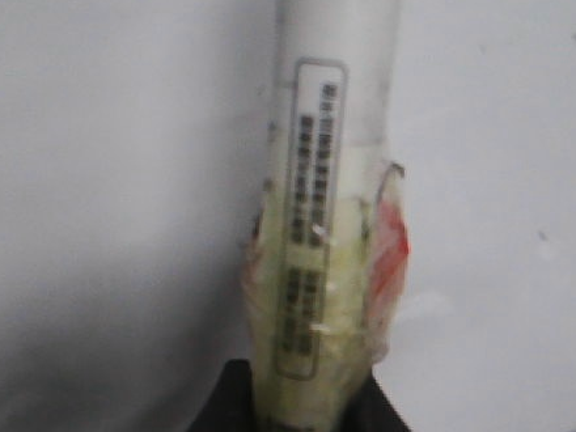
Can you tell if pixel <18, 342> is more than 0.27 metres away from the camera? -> no
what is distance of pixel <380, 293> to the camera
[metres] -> Close to 0.098 metres.
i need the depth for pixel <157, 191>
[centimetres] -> I'd estimate 12.1 centimetres.
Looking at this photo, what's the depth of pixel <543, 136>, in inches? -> Roughly 5.4 inches.
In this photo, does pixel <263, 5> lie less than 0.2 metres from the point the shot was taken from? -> yes
